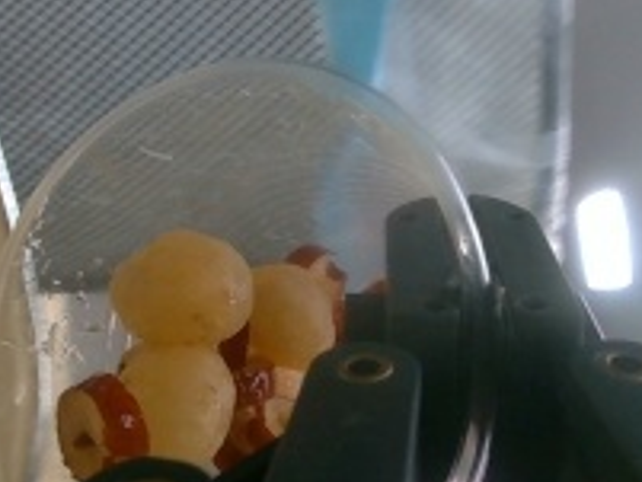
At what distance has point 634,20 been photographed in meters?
1.719

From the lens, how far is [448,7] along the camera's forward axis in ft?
0.608

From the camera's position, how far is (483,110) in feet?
0.646

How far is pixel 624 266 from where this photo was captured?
6.143ft

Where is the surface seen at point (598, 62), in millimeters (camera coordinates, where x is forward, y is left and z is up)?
(1878, -787, 506)

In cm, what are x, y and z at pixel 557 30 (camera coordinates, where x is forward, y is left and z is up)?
(18.9, -6.7, 6.0)

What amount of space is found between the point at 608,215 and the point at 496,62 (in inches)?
74.21

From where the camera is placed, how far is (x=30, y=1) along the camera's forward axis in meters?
0.205

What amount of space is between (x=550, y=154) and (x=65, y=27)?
14.7 centimetres

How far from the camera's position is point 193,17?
0.203 meters

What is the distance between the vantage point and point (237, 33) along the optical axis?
0.203 m

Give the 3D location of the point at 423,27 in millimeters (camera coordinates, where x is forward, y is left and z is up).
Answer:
(188, -28, 59)

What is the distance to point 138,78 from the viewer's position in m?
0.210

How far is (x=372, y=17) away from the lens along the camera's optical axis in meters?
0.174
